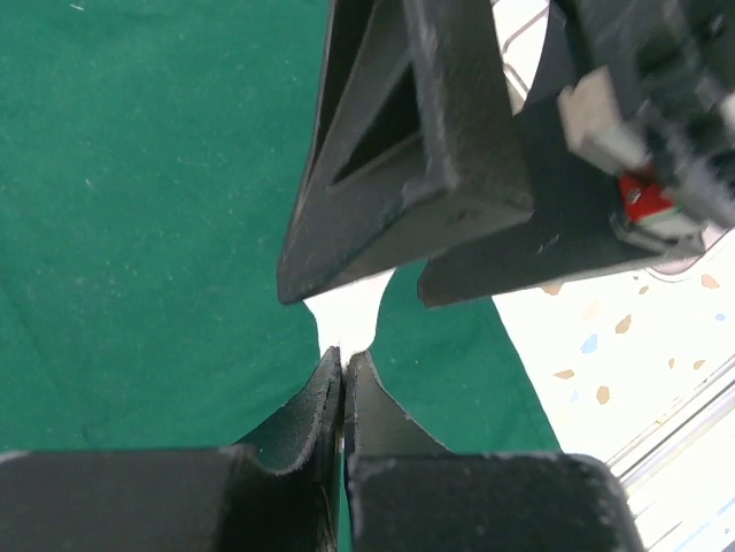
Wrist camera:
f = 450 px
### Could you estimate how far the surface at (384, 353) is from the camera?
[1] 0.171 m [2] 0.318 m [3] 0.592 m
2

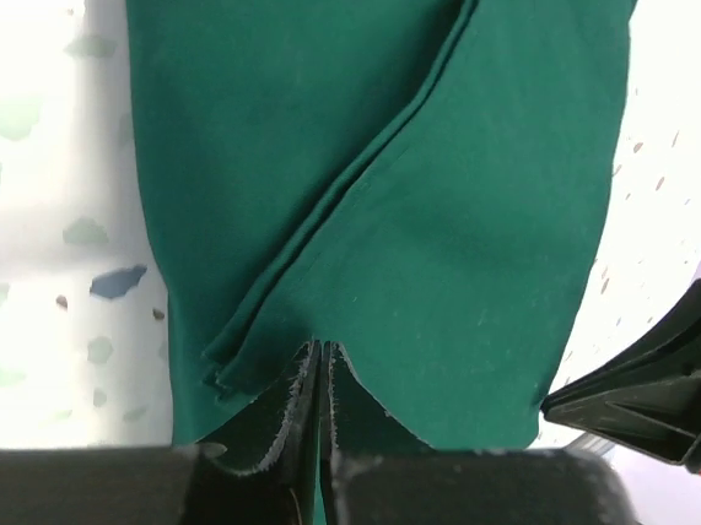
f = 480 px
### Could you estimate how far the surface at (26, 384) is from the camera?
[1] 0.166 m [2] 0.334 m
1

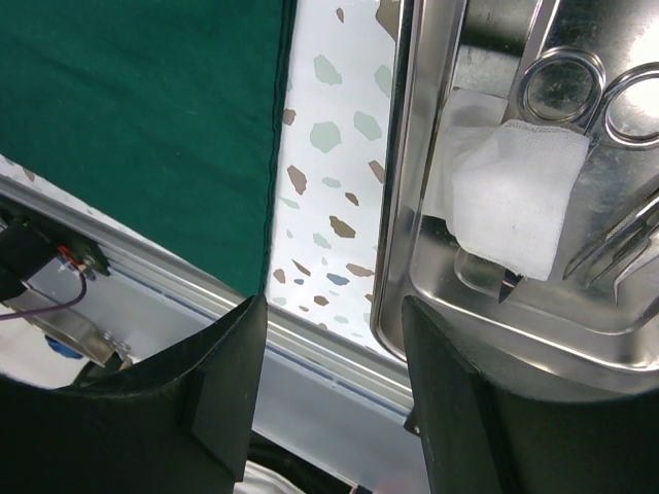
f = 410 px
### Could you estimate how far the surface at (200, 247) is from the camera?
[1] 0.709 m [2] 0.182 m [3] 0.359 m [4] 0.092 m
3

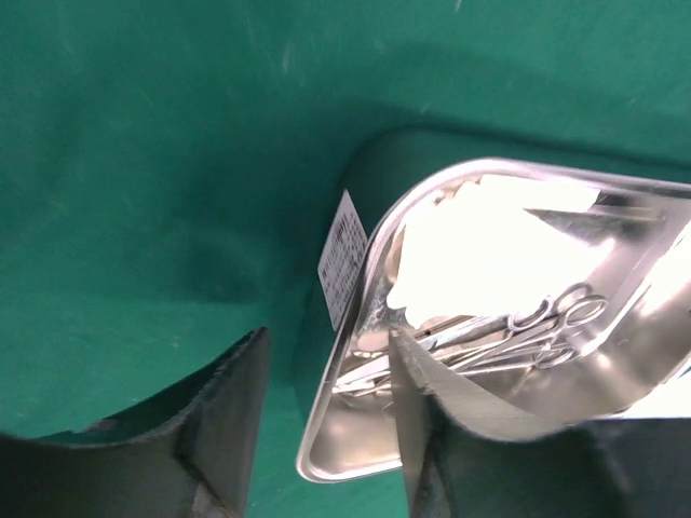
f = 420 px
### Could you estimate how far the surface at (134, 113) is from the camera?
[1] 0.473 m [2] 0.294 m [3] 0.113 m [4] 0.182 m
3

